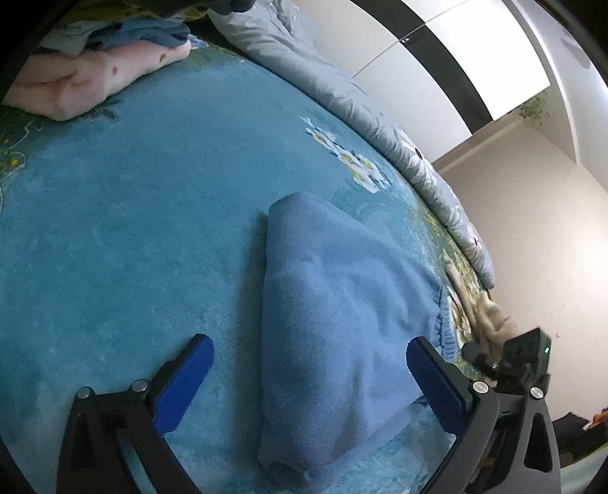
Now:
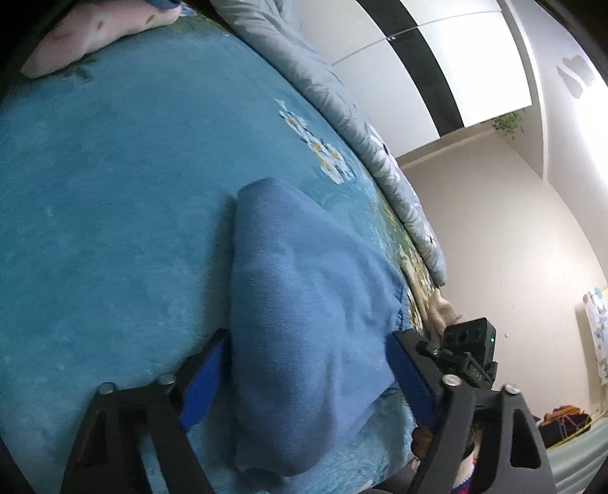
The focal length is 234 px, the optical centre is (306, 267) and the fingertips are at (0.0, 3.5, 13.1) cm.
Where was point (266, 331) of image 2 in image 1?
[291, 331]
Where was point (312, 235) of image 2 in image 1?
[342, 243]
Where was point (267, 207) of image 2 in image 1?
[295, 220]
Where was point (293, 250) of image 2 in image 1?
[320, 258]
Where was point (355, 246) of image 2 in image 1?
[387, 252]
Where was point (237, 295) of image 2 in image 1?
[267, 300]
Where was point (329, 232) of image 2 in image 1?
[359, 240]
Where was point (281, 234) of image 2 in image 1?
[309, 244]
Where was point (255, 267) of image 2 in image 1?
[283, 275]
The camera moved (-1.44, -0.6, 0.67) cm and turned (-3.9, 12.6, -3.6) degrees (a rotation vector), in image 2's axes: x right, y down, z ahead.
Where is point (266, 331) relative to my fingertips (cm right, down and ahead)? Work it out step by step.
Same point in image 1: (291, 331)
Lens distortion: small
Corrected for the turn = (291, 331) rotated by (3.9, -12.6, 3.6) degrees = (235, 314)
Shift in x = 235 - 266 = -31 px
Pixels from centre = 235 - 306 = -71 px
Depth = (focal length * move right - pixels from centre * move ahead) / shift = (234 * (-1.44) - (-71) * 0.67) / (-31) = (-336.96 - (-47.57)) / (-31) = -289.39 / (-31) = 9.3 cm
Right of the camera = (x - centre x) * depth / focal length = (266 - 306) * 9.3 / 234 = -1.6 cm
Down from the camera = (y - centre y) * depth / focal length = (331 - 267) * 9.3 / 234 = 2.5 cm
Offset = (right, down, depth) - fingertips = (-1.6, 2.5, 9.3) - (0.0, 3.5, 13.1) = (-1.6, -1.0, -3.8) cm
Between the fingers? maybe
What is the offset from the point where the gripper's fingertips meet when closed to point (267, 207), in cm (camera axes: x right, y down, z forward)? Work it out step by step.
Same point in image 1: (295, 220)
Lens distortion: small
Corrected for the turn = (295, 220) rotated by (3.9, -12.6, 3.6) degrees = (245, 199)
Shift in x = 245 - 267 = -22 px
Pixels from centre = 245 - 306 = -61 px
Depth = (focal length * move right - pixels from centre * move ahead) / shift = (234 * (-1.44) - (-61) * 0.67) / (-22) = (-336.96 - (-40.87)) / (-22) = -296.09 / (-22) = 13.5 cm
Right of the camera = (x - centre x) * depth / focal length = (267 - 306) * 13.5 / 234 = -2.2 cm
Down from the camera = (y - centre y) * depth / focal length = (207 - 267) * 13.5 / 234 = -3.5 cm
Offset = (right, down, depth) - fingertips = (-2.2, -3.5, 13.5) - (0.0, 3.5, 13.1) = (-2.2, -7.0, 0.4) cm
Between the fingers? no
